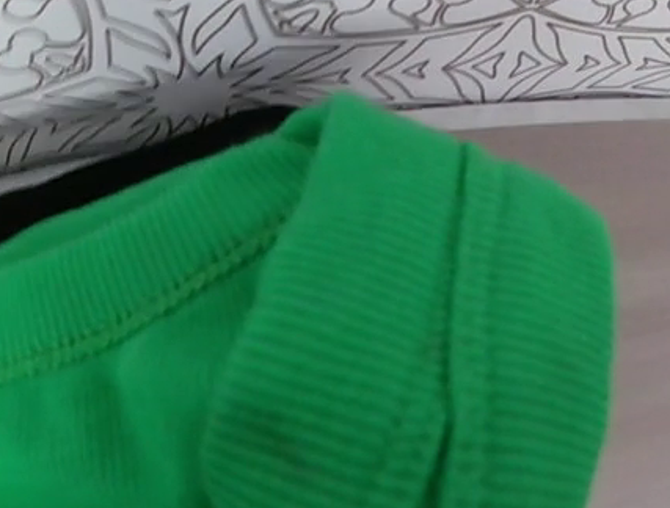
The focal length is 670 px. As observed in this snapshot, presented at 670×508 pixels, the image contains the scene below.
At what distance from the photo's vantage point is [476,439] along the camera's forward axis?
2.86 inches

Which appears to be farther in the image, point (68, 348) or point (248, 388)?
point (68, 348)

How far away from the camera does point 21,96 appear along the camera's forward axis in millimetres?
216

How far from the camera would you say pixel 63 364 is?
0.130 metres

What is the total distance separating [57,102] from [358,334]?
191mm

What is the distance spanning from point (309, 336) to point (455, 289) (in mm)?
19

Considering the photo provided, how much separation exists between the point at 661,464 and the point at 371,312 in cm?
17.0

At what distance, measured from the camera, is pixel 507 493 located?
2.80 inches

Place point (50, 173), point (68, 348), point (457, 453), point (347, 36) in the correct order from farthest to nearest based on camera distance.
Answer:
point (50, 173)
point (347, 36)
point (68, 348)
point (457, 453)

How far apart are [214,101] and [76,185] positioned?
2.39 inches

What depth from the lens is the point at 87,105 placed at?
0.754ft

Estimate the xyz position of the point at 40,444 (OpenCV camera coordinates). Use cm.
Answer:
(-6.5, 3.9, 12.8)

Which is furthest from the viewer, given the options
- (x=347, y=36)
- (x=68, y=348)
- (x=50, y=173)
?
(x=50, y=173)

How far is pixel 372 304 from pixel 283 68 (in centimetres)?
17.0

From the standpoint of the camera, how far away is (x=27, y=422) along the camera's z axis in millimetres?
129

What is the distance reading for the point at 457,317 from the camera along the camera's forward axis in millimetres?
80

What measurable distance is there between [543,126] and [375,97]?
6.7 cm

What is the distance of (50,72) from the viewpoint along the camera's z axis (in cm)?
20.9

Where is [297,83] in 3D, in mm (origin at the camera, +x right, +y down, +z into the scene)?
(-15, -64, 243)

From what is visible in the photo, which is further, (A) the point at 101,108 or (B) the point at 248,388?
(A) the point at 101,108

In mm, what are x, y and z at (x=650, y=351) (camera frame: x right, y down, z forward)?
(111, 33, 213)

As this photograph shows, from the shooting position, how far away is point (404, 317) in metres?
0.082
